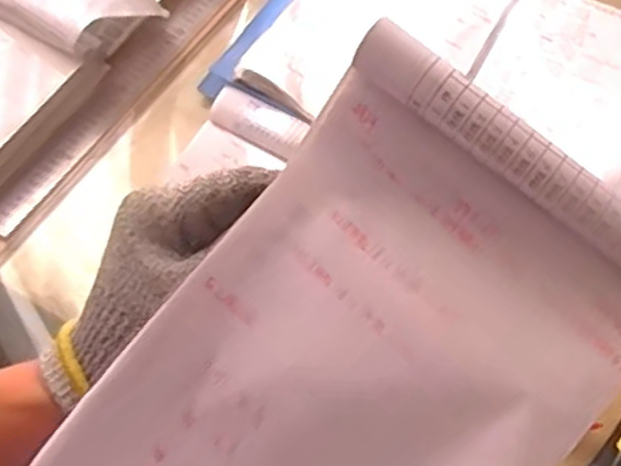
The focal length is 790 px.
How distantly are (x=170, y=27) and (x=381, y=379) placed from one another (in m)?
0.676

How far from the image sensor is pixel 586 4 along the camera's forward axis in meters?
0.838

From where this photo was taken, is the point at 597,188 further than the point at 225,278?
No

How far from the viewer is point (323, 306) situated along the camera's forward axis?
0.268m

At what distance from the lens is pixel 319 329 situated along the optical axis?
0.268 m

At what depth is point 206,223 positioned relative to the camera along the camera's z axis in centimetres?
30.8

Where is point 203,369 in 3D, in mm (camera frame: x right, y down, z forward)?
(-36, 47, 277)

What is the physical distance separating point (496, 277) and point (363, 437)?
0.069 m

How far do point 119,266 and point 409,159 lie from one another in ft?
0.393

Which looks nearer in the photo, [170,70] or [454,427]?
[454,427]

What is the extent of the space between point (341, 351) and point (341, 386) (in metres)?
0.012

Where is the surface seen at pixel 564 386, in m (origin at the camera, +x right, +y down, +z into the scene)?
(0.081, 0.049, 0.245)

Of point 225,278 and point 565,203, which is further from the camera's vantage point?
point 225,278

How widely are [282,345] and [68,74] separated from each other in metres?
0.563

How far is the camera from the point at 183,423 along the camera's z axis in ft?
0.901

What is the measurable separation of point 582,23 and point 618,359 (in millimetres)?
670

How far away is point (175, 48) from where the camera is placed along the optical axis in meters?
0.860

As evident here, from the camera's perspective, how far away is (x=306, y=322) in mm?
270

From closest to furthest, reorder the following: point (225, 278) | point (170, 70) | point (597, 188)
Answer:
point (597, 188) < point (225, 278) < point (170, 70)

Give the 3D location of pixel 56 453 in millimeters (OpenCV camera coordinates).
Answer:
(-83, 73, 270)

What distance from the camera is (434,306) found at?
0.260 m

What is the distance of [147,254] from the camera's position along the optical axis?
30.7cm

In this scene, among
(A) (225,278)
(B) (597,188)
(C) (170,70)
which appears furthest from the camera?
(C) (170,70)
